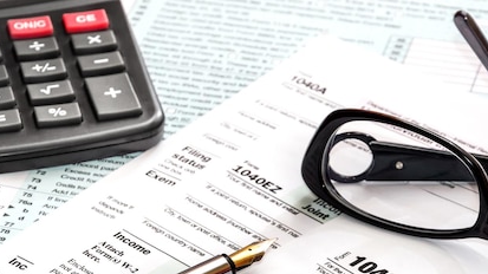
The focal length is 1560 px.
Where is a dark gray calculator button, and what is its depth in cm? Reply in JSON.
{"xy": [112, 97], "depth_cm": 52.0}
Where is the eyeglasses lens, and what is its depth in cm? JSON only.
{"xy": [401, 176], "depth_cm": 50.9}
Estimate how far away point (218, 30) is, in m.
0.60
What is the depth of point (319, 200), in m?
0.50
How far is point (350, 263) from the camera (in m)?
0.48
